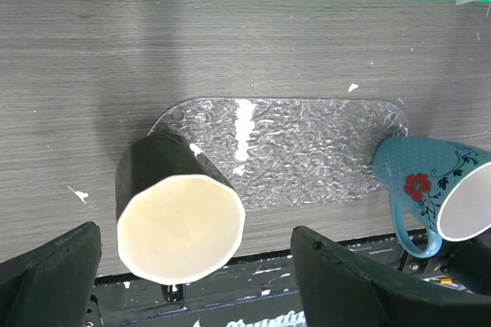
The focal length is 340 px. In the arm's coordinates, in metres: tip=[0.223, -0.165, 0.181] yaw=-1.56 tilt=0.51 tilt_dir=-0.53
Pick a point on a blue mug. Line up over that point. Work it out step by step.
Blue mug: at (448, 180)
Where the gripper would land: (166, 172)
Error right in the image ≈ 0.235 m
Error up in the image ≈ -0.032 m
Image right, in the arm's axes = (cos(yaw), sin(yaw)) = (cos(-1.56), sin(-1.56)) = (0.011, -1.000)
Image up, in the arm's axes = (-sin(yaw), cos(yaw)) = (1.000, 0.011)
Move = error right × image right + error up × image up = 0.235 × (0.011, -1.000) + (-0.032) × (1.000, 0.011) = (-0.029, -0.235) m
New position = tip + move = (0.223, -0.165) + (-0.029, -0.235) = (0.194, -0.400) m
Length of the move = √((-0.029)² + (-0.235)²) = 0.237 m
Lined up before the move (within 0.02 m)? 0.237 ≥ 0.02, so no
